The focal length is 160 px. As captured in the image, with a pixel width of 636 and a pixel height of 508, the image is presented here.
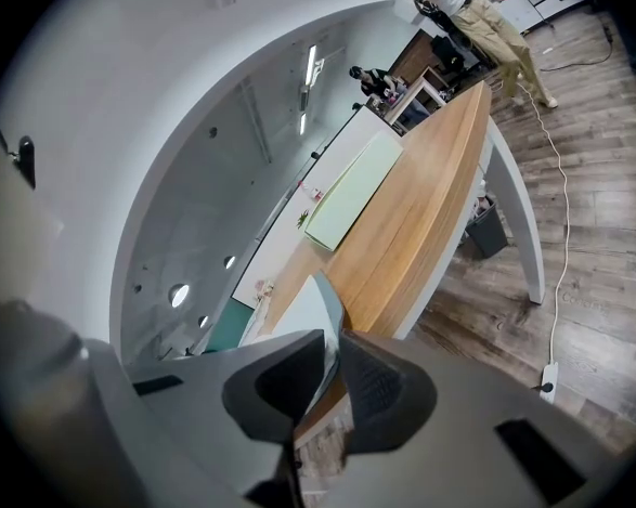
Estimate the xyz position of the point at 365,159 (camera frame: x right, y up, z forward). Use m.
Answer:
(0.077, 0.157, 0.242)

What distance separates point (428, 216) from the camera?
0.108 meters

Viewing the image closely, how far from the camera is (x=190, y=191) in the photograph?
9.790ft

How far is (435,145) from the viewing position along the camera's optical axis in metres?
0.149

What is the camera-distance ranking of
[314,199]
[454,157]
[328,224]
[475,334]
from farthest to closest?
[314,199]
[475,334]
[328,224]
[454,157]

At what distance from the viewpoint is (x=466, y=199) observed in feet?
0.356

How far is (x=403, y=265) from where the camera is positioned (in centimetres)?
10.7

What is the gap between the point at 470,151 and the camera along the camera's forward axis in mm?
99

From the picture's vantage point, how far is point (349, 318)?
0.130m

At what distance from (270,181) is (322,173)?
459.5 centimetres

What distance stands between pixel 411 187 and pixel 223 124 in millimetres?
4137

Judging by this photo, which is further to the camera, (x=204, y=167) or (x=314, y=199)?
(x=204, y=167)

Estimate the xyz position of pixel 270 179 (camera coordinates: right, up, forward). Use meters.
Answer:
(-1.566, 2.399, 4.950)

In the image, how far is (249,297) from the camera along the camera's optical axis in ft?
3.523

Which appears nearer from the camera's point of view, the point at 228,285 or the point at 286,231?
the point at 286,231

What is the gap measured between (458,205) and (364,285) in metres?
0.107

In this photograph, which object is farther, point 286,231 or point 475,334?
point 286,231

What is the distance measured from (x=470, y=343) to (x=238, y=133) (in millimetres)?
4930

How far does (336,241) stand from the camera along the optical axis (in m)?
0.258

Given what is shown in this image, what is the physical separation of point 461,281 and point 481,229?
316 mm

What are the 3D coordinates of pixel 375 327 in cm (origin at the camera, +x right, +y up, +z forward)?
(3.9, -5.1, 10.3)

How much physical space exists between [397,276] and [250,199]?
5.709 metres

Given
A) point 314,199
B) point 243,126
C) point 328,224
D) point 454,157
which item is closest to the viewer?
point 454,157
